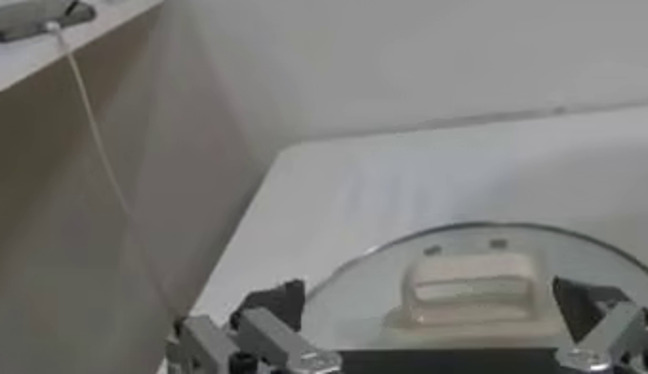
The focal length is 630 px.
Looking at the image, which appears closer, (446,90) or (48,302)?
(446,90)

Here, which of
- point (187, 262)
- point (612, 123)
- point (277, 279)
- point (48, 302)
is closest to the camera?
point (277, 279)

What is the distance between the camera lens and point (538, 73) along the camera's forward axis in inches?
26.94

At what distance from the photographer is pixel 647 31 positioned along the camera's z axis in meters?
0.636

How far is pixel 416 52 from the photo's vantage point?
70.4 cm

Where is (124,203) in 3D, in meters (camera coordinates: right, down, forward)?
(-0.262, 0.020, 0.874)

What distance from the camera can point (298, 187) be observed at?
0.672m

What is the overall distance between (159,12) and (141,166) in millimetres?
210

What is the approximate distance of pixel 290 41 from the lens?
2.396 feet

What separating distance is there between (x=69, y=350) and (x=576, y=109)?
2.722 ft

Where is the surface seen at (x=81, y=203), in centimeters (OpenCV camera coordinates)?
(-32.4, 2.0, 89.2)

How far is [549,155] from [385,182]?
169mm

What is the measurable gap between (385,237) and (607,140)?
0.850 feet

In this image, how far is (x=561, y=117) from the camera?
682 millimetres

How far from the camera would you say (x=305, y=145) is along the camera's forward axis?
2.495 feet

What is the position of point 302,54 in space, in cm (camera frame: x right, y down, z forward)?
(-2.4, -15.5, 73.5)

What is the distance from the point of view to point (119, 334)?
39.20 inches

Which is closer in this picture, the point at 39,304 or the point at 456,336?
the point at 456,336

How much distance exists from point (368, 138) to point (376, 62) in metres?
0.090

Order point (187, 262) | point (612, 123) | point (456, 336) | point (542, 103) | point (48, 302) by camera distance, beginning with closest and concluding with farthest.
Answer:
point (456, 336) < point (612, 123) < point (542, 103) < point (187, 262) < point (48, 302)

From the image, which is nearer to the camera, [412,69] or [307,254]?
[307,254]

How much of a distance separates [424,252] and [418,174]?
0.149 m

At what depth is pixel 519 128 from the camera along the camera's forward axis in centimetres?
68.1
